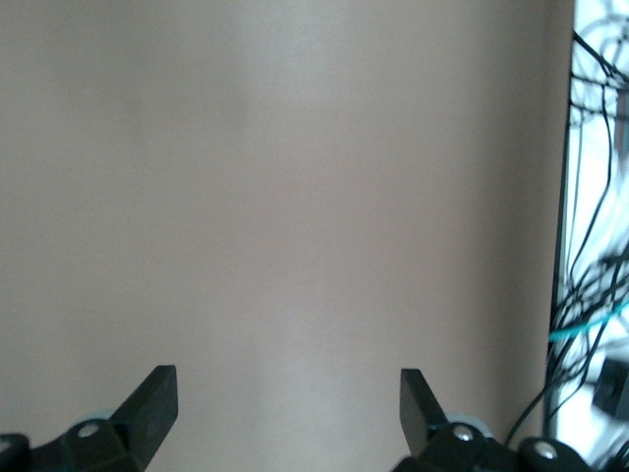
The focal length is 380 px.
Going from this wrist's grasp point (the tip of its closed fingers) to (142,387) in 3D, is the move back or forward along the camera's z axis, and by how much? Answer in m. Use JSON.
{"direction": "back", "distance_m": 0.034}

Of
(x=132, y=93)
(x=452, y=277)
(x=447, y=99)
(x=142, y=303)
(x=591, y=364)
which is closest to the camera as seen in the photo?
(x=132, y=93)

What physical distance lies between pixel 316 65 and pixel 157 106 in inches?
6.57

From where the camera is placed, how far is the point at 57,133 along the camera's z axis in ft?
1.19

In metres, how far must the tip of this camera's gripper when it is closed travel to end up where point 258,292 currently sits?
0.26

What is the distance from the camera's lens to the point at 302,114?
0.40 metres

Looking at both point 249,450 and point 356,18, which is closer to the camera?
point 356,18

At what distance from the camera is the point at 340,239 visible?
423 mm

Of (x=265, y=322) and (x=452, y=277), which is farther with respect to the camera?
(x=452, y=277)

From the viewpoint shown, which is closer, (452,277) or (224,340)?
(224,340)

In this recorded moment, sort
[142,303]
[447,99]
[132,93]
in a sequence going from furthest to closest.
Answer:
[447,99], [142,303], [132,93]

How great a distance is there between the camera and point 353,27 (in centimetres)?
39.8

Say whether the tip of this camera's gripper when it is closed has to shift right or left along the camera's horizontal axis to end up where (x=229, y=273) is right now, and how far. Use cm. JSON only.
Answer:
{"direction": "left", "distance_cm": 8.2}

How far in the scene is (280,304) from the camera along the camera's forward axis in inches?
16.53

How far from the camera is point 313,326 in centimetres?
42.9

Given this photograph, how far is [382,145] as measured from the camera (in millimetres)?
419

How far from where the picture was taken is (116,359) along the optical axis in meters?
0.40

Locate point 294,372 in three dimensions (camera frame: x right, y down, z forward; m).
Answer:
(-0.026, 0.153, 0.432)

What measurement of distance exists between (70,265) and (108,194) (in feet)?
0.27

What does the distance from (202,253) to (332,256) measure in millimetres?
139

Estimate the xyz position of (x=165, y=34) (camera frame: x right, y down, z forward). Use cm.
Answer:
(-14.8, -19.7, 36.7)

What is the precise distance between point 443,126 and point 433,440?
388 millimetres

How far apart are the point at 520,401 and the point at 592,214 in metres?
0.26

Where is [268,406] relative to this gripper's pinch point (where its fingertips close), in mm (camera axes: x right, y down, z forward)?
(-44, 133, 267)

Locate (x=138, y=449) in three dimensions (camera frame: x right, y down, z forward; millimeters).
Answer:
(-55, 66, 116)

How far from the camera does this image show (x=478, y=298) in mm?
462

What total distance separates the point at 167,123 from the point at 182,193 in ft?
0.23
